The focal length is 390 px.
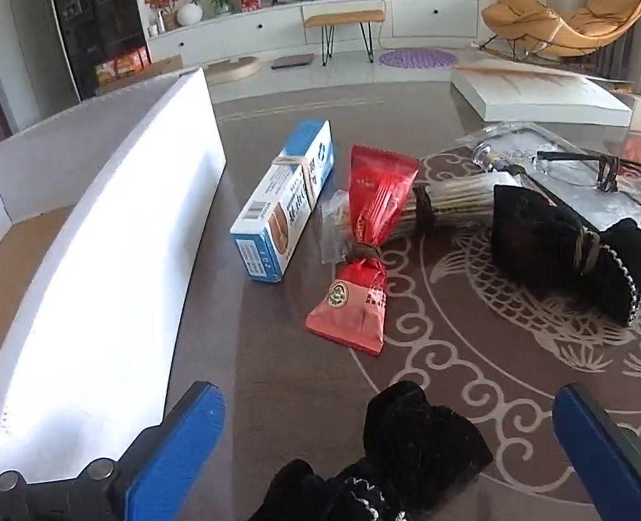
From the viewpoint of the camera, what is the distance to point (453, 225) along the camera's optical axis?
24.8 cm

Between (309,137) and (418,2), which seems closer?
(309,137)

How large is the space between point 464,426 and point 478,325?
0.258 ft

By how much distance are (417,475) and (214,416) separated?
0.234 ft

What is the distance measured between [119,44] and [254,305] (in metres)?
3.207

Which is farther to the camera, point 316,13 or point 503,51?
point 316,13

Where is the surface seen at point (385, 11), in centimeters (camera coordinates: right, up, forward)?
(36.0, 164.4, 218.9)

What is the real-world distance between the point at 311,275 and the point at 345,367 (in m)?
0.068

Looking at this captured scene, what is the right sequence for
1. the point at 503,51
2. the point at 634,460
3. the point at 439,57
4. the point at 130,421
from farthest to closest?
the point at 439,57
the point at 503,51
the point at 130,421
the point at 634,460

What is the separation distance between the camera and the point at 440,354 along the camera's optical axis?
7.32 inches

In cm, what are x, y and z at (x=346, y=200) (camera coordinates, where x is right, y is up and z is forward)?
(1.6, 3.8, 25.0)

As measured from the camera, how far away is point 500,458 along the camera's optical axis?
141mm

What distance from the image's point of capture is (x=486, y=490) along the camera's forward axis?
13.2 centimetres

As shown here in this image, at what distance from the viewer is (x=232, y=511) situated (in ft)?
0.473

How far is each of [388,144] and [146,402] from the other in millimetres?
291

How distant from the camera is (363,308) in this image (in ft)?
0.634

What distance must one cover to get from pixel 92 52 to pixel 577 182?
3.438m

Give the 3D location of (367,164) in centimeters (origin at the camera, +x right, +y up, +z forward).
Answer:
(2.7, 5.8, 23.1)

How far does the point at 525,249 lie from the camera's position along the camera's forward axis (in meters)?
0.193

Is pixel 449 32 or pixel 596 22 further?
pixel 449 32

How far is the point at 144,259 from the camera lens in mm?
195

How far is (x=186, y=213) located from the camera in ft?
0.851

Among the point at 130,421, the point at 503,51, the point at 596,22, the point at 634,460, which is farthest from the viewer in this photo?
the point at 503,51
